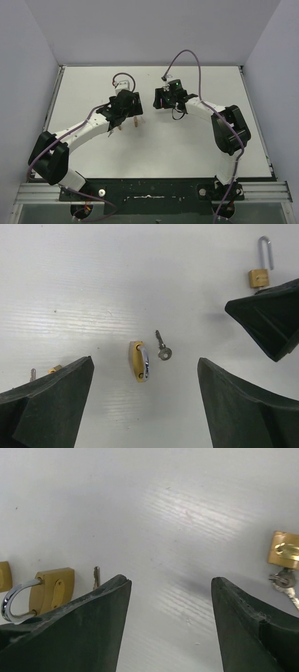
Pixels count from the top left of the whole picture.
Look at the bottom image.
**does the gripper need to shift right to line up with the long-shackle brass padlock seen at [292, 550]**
yes

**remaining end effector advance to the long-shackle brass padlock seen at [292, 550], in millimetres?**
Roughly 28 millimetres ahead of the tips.

